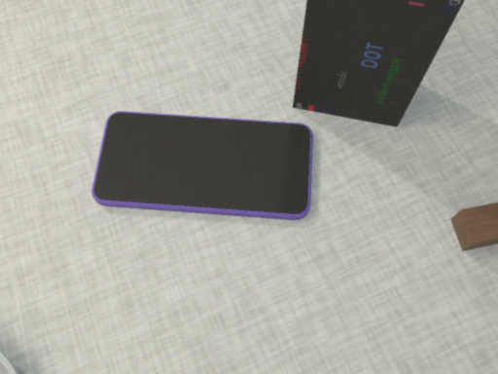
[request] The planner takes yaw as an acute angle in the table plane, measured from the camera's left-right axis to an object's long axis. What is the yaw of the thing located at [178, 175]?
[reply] about 5 degrees
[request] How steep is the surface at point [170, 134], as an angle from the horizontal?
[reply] about 0 degrees
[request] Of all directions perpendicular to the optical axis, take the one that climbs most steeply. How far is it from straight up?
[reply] about 68 degrees
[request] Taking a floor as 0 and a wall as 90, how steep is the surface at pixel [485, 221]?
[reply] about 0 degrees
